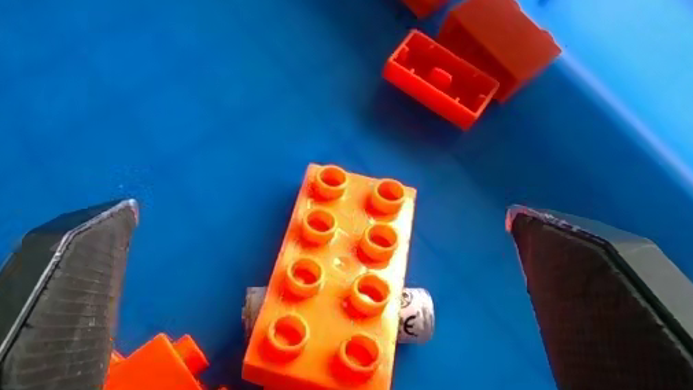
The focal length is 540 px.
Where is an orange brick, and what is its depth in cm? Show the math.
Location: (327, 330)
Endpoints: (273, 272), (399, 302)
Apparent size = sqrt((399 - 273)**2 + (302 - 272)**2) = 130 px
Physical size ~ 2.9 cm
Depth = focal length * physical size / apparent size = 540 * 2.9 / 130 = 12.0 cm
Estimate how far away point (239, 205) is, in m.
0.154
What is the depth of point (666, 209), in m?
0.152
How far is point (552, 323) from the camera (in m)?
0.087
